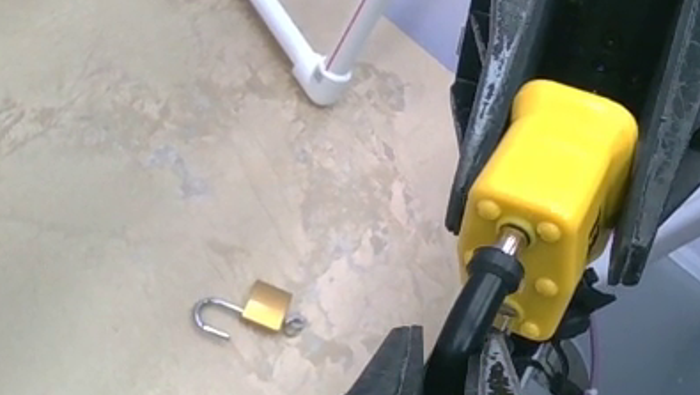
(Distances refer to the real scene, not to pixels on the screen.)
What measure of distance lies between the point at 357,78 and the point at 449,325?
70.9 centimetres

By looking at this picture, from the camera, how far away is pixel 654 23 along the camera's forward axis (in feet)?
0.65

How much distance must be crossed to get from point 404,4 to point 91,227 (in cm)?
45.7

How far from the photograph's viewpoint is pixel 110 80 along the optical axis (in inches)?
27.61

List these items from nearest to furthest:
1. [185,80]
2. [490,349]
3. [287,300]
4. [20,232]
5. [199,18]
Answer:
[490,349]
[20,232]
[287,300]
[185,80]
[199,18]

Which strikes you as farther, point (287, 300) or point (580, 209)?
point (287, 300)

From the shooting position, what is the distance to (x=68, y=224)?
613 mm

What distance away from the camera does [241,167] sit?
2.306 feet

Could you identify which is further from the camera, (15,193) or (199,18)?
(199,18)

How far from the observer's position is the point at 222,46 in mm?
774

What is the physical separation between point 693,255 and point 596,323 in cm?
20.2

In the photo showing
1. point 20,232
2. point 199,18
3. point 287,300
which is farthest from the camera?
point 199,18

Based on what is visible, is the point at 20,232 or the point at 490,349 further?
the point at 20,232

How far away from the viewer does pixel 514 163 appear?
5.73 inches

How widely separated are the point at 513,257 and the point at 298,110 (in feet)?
2.10

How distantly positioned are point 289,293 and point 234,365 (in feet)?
0.26

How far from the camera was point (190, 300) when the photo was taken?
61.6 centimetres

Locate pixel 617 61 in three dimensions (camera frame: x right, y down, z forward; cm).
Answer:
(7.5, -3.9, 20.7)

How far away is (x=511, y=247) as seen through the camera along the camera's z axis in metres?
0.14

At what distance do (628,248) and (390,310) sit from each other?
539 millimetres

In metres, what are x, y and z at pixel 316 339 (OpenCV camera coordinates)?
(-0.025, 0.117, 0.637)

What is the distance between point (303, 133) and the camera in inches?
29.74

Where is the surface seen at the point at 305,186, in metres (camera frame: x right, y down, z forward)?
(-0.037, -0.009, 0.720)
